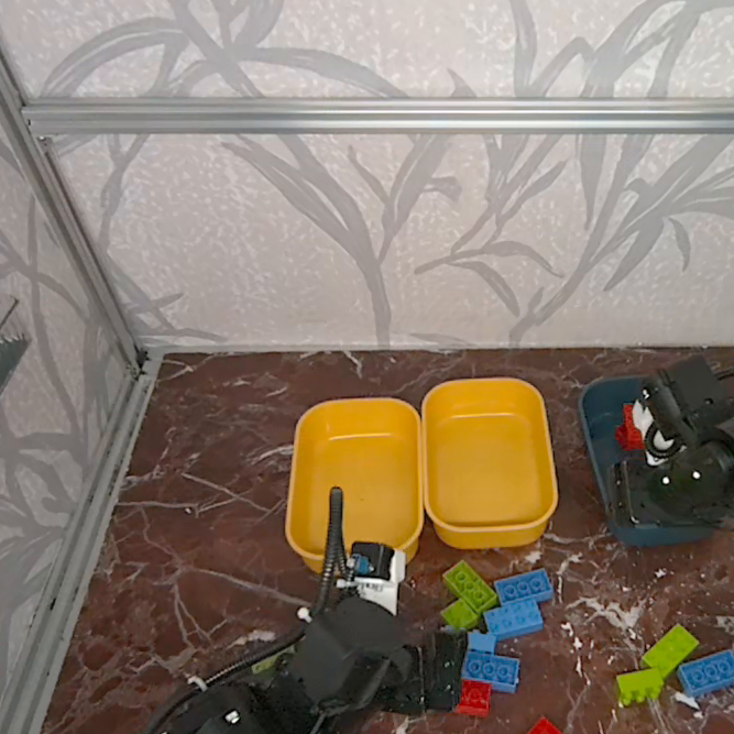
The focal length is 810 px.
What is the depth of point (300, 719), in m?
0.58
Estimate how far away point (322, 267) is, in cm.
115.6
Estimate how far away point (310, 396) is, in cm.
117.8
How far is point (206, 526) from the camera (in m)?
1.04
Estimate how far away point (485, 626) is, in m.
0.93
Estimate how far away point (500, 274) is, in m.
1.17
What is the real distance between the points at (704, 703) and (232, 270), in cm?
84.3
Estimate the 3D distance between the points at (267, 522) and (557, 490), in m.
0.38
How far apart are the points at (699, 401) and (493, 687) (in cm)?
40.4
